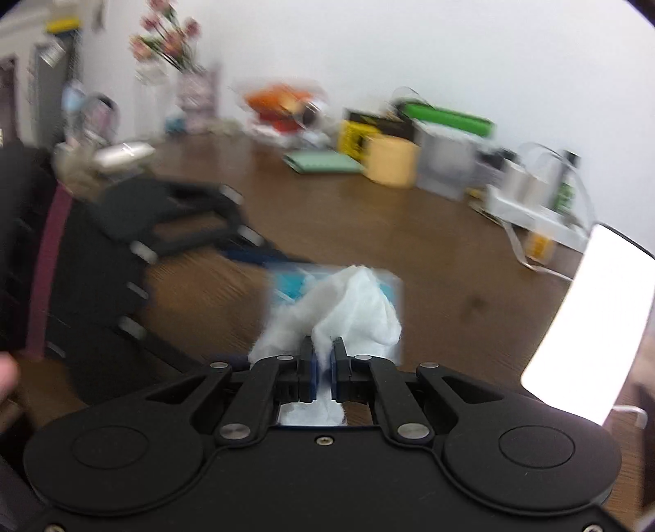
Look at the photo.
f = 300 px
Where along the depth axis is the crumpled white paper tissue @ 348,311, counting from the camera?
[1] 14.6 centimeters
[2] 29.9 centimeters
[1] 14.6 centimeters

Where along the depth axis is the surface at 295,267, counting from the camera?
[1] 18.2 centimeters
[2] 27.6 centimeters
[1] 18.2 centimeters

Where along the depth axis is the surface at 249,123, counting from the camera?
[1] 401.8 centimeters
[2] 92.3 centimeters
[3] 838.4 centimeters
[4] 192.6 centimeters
[2] 92.3 centimeters

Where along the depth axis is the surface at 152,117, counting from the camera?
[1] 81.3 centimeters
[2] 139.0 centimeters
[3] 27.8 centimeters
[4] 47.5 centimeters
[1] 81.3 centimeters

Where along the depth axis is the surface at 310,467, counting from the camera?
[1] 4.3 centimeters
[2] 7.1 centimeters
[1] 4.3 centimeters

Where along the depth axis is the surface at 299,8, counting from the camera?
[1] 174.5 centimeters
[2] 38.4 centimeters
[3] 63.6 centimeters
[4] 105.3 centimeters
[3] 63.6 centimeters

